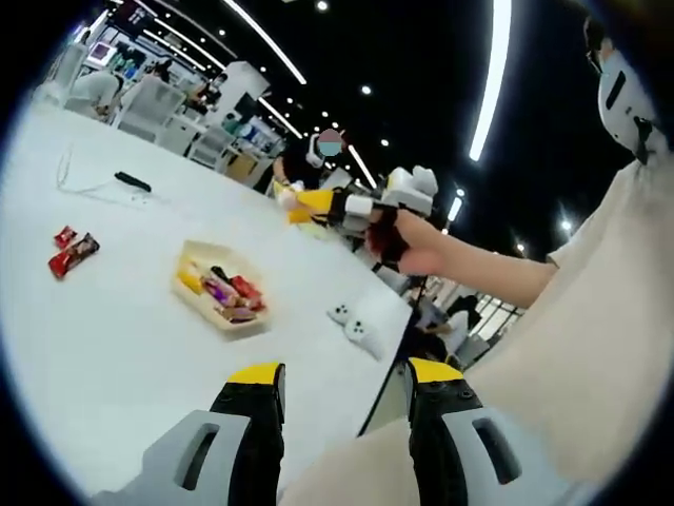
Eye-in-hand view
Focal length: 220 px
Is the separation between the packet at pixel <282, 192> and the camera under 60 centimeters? yep
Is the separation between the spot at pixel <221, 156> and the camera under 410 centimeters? yep
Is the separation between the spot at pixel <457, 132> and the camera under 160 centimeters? nope
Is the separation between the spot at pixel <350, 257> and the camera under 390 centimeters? yep
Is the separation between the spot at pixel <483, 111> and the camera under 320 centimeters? yep
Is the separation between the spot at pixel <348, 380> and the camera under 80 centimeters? yep
